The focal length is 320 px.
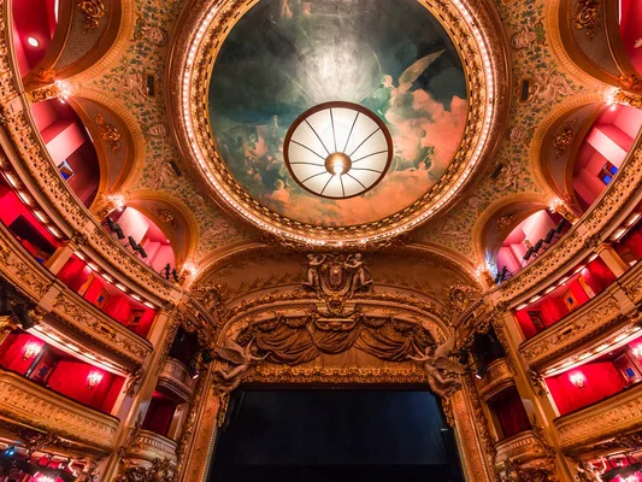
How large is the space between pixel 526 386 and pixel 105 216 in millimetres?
13177

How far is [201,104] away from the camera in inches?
393

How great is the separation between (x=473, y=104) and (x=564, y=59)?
232 cm

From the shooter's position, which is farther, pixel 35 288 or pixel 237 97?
pixel 237 97

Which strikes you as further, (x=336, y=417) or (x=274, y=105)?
(x=336, y=417)

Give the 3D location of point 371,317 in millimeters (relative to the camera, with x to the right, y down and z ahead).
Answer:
(2145, 3209, 13155)

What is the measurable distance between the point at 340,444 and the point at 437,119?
43.8ft

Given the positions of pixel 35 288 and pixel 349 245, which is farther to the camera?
pixel 349 245

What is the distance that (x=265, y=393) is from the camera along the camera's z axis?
48.3 feet

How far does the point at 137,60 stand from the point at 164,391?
961 centimetres

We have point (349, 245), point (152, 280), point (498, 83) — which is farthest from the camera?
point (349, 245)

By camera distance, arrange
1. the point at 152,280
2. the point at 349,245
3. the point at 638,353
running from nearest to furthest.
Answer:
1. the point at 638,353
2. the point at 152,280
3. the point at 349,245

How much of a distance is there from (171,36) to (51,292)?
23.4 ft

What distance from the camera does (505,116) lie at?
9.41 m

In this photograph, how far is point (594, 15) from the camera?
7.45m

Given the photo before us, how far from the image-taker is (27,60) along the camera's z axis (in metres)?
7.84

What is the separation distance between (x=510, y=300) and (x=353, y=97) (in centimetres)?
832

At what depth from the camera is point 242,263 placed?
45.0ft

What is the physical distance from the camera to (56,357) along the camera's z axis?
28.8 feet

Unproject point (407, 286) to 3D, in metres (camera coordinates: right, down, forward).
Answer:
(3.88, 2.01, 13.88)

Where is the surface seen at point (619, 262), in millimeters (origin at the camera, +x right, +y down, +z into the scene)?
(7307, 517, 7414)

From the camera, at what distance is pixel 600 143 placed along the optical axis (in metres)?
9.18

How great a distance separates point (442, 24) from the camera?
864cm
